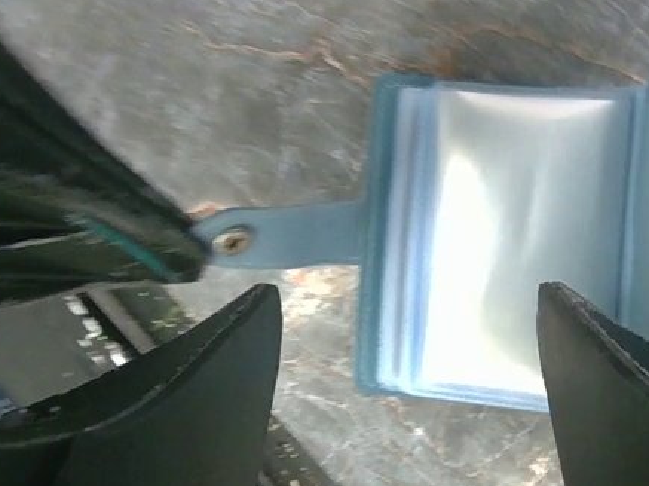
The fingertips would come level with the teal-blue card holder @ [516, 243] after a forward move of 3.9 cm.
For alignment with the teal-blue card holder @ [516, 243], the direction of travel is right.
